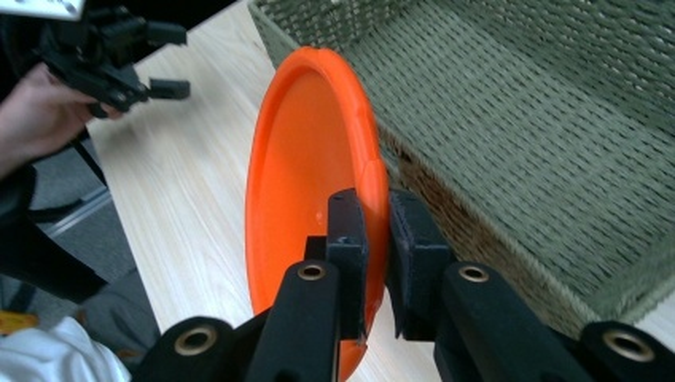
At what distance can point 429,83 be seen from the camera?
1.295ft

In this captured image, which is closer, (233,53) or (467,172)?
(467,172)

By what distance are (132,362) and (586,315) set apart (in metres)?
0.46

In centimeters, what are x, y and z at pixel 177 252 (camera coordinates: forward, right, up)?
(36.9, -17.0, -6.6)

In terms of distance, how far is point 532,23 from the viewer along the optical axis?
0.38 meters

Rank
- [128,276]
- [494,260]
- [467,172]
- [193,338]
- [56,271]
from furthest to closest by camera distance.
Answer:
[56,271] > [128,276] > [467,172] > [494,260] > [193,338]

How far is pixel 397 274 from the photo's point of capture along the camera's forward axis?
8.3 cm

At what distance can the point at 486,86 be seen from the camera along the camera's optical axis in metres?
0.38

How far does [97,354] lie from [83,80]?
0.998ft

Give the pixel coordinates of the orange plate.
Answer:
(306,175)

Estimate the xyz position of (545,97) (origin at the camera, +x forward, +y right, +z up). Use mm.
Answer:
(355, 215, 96)

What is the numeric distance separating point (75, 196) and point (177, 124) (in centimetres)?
132.4

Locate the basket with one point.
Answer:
(542, 120)

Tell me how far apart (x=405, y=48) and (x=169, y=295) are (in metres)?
0.39

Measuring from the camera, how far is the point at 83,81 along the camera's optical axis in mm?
344

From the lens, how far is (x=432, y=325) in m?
0.08

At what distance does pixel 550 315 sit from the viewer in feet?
0.63

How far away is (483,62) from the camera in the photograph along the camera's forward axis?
1.284 ft

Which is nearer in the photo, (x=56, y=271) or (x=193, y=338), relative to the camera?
(x=193, y=338)
